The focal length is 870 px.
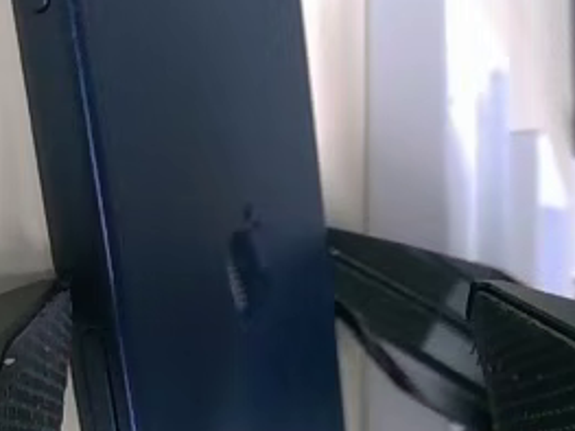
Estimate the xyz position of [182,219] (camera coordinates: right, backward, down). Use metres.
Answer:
(-0.014, -0.110, 0.001)

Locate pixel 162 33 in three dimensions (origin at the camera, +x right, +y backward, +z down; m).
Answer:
(-0.016, -0.109, -0.023)

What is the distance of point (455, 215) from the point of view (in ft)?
0.733

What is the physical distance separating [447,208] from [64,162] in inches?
5.26

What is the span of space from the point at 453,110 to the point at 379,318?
2.98 inches

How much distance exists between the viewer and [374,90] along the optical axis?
217 millimetres

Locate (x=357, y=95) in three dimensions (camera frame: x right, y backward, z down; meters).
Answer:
(0.016, -0.212, -0.029)

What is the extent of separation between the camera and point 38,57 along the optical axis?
0.095 meters

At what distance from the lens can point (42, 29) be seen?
0.309ft

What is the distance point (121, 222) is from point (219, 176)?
0.025 metres

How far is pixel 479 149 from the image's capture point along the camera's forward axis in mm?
256

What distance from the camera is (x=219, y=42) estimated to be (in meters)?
0.123

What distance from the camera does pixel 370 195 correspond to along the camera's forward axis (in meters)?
0.218

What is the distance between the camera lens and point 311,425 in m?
0.150

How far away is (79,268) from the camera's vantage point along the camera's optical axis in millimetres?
98
